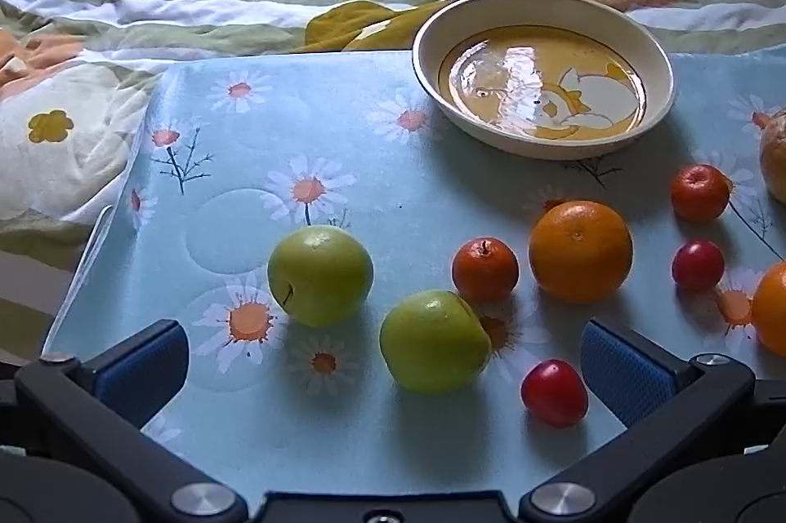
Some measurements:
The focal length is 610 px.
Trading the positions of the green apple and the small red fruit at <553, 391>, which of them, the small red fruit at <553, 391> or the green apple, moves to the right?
The green apple.
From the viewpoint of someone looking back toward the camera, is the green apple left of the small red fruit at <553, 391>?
No.
